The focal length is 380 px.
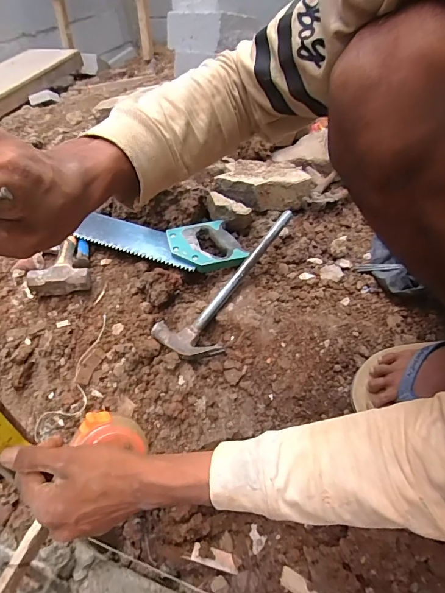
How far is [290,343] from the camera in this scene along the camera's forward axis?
60.4cm

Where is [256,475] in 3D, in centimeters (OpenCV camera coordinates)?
(2.9, 14.9, 31.3)

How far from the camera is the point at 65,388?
24.06 inches

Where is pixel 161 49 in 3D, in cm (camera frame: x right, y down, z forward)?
(-32.0, -130.8, 198.5)

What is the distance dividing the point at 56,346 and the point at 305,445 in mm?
469

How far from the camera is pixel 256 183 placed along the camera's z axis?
73.7cm

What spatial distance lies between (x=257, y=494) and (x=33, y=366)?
1.557 feet

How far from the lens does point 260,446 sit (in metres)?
0.333

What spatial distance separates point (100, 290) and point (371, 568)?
597 mm

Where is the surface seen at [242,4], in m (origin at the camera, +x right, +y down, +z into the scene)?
(0.061, -0.870, 1.120)

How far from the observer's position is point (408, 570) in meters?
0.523

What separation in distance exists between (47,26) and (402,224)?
96.16 inches

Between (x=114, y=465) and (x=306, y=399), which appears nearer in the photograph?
(x=114, y=465)

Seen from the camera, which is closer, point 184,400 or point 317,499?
point 317,499

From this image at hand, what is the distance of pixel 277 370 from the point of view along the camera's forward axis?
22.93 inches

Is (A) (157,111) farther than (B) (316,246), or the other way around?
(B) (316,246)

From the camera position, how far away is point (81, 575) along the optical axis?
1.816ft

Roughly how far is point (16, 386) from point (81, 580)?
308 millimetres

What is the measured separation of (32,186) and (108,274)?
0.502m

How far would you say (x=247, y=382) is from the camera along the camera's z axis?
0.570 metres

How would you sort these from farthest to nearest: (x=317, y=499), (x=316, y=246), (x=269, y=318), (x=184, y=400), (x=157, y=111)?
1. (x=316, y=246)
2. (x=269, y=318)
3. (x=184, y=400)
4. (x=157, y=111)
5. (x=317, y=499)

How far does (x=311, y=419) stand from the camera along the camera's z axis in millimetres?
578

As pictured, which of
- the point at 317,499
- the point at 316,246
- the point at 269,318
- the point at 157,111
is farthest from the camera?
the point at 316,246
